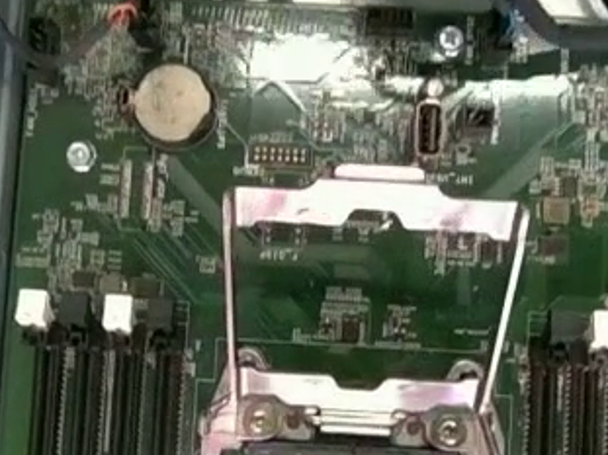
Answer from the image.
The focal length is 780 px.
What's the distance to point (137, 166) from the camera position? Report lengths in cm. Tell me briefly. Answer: Point (137, 166) sits about 20.3cm away.
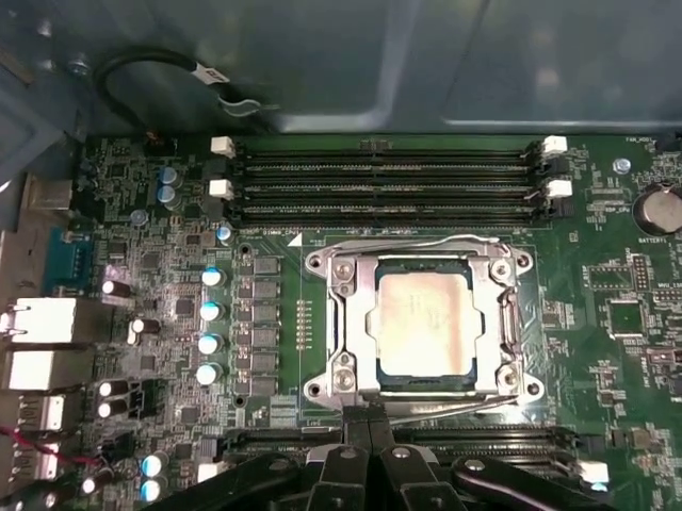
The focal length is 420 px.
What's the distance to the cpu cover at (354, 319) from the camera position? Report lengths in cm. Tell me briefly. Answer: The cpu cover at (354, 319) sits about 18.1cm away.
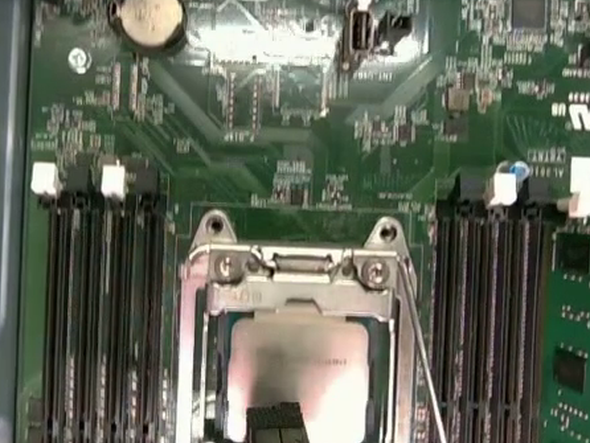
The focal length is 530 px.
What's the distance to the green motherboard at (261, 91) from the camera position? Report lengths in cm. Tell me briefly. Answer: The green motherboard at (261, 91) sits about 17.0cm away.
